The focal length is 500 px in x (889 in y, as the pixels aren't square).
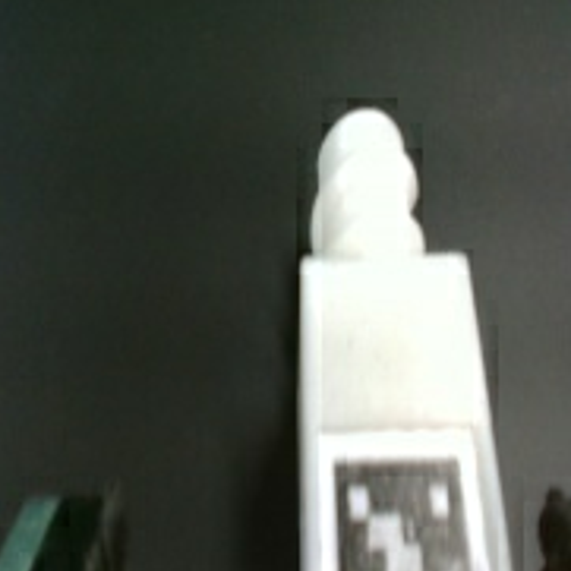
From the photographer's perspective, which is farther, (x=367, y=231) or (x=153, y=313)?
(x=153, y=313)

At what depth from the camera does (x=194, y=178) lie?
132 millimetres

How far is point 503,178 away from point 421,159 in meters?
0.022

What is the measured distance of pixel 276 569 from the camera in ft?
0.332

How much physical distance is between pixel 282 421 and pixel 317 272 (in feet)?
0.101

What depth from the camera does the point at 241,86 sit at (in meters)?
0.142

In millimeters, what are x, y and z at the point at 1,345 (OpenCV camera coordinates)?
(-65, 8, 117)

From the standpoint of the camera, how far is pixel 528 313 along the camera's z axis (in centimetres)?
11.9

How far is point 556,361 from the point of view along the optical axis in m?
0.116

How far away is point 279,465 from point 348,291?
33mm

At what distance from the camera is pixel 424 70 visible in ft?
0.473

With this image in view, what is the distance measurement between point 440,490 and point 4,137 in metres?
0.123

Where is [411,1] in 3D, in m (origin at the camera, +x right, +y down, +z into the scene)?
(0.039, -0.050, 0.153)

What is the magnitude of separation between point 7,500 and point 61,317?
25 mm

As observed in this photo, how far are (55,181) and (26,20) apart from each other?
0.038 meters

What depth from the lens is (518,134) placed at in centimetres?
13.7

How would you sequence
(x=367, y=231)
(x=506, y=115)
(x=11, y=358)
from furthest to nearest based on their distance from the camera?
(x=506, y=115), (x=11, y=358), (x=367, y=231)

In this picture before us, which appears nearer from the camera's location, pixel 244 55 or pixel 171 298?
pixel 171 298

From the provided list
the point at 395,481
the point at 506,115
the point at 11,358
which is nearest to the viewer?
the point at 395,481

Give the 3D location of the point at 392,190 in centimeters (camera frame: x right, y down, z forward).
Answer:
(2.2, -1.1, 9.9)

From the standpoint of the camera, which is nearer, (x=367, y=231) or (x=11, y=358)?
(x=367, y=231)

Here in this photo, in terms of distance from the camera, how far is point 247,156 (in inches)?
5.29

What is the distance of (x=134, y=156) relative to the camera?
134 mm
